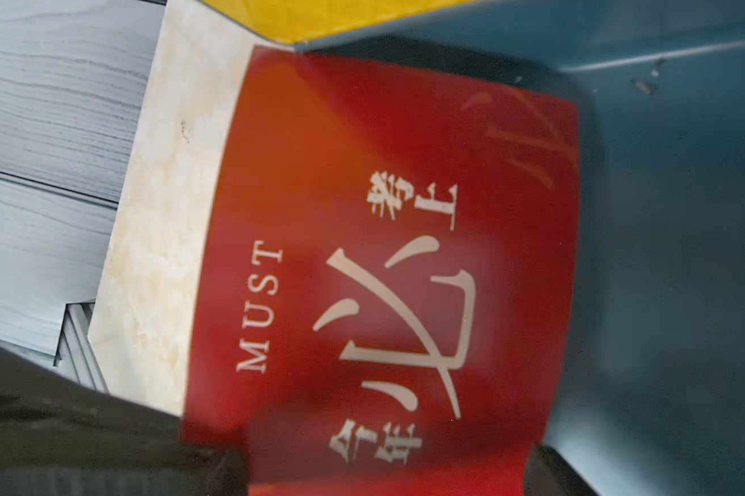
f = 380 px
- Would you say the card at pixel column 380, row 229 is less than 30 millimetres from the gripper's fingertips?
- No.
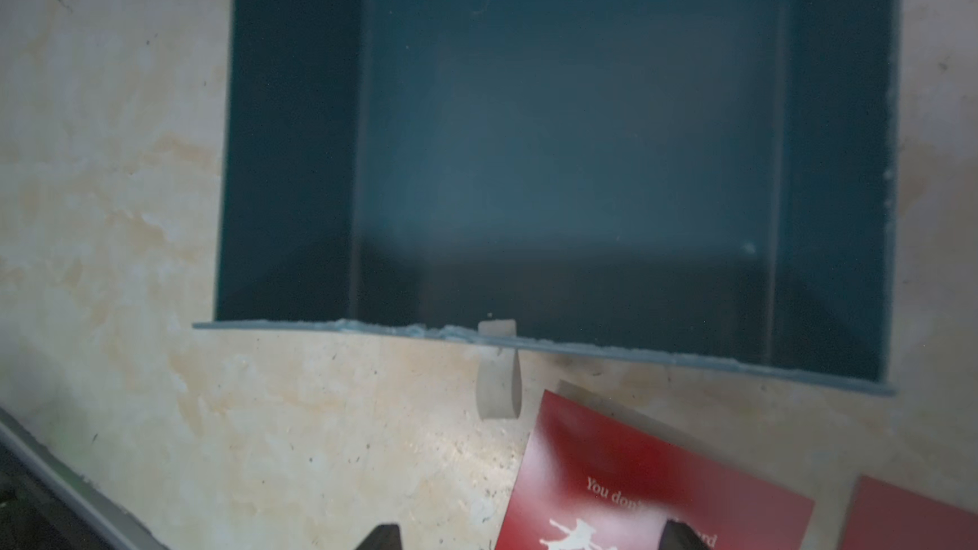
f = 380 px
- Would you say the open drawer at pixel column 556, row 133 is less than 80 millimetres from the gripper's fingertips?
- No.
